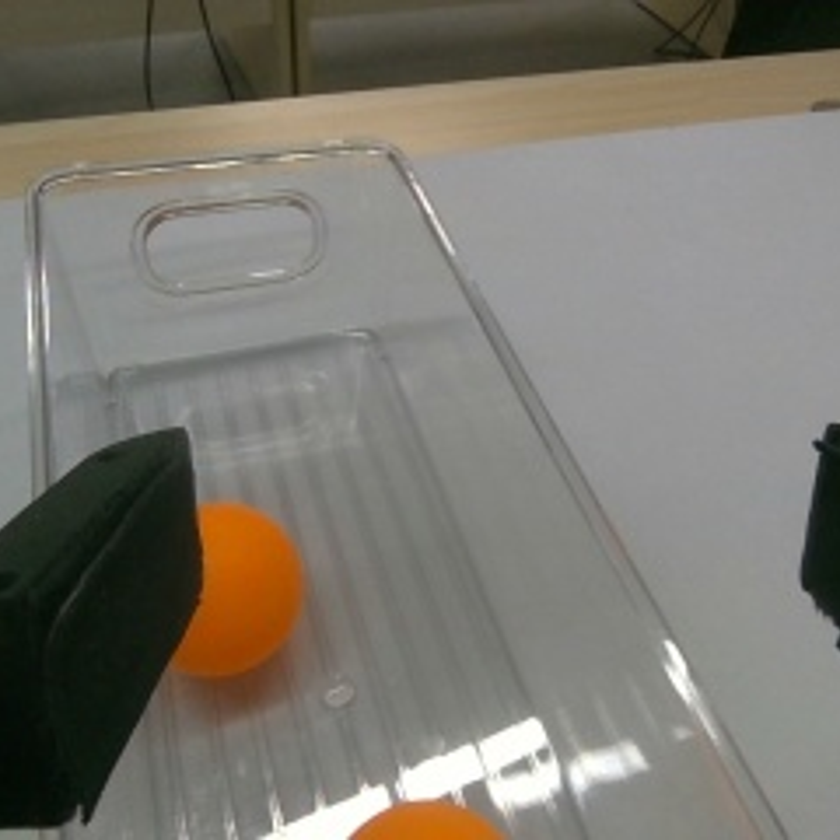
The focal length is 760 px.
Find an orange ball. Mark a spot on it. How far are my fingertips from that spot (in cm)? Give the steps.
Where the fingertips would meet: at (492, 470), depth ≈ 11.4 cm
Orange ball: at (250, 607), depth ≈ 17.4 cm
Ahead = object depth - fingertip depth = 17.4 - 11.4 = 6.0 cm
Right of the fingertips ≈ -5.0 cm
Down from the fingertips ≈ 3.5 cm
Distance = √(ahead² + right² + down²) = √(6.0² + (-5.0)² + 3.5²) = 8.6 cm
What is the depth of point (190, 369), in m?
0.253
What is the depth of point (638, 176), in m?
0.353
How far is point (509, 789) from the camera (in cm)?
18.1
